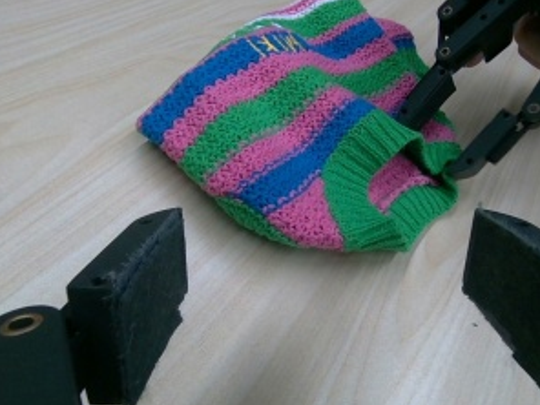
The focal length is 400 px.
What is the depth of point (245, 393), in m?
0.13
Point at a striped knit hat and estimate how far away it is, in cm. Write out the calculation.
Location: (270, 123)
Edges: (230, 37), (422, 229)
Size in the image = sqrt((422 - 230)**2 + (229 - 37)**2) = 272 px
Real size ~ 12.6 cm
Depth = focal length * real size / size in the image = 400 * 12.6 / 272 = 18.5 cm
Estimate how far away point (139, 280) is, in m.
0.07
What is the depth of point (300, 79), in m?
0.18
